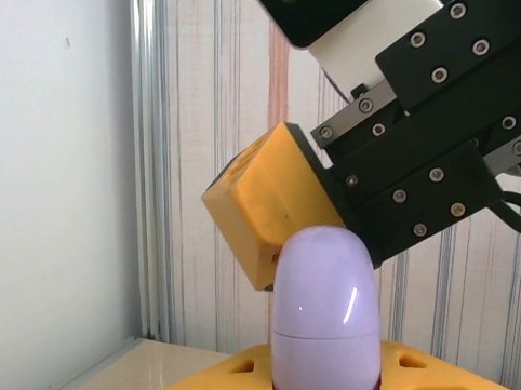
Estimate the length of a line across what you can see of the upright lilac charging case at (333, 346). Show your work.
True span ≈ 2.0 cm
Endpoints: (270, 346), (381, 346)
Span in the image = 381 - 270 = 111 px
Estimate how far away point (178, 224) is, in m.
0.81
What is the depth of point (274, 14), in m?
0.16
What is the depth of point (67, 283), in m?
0.72
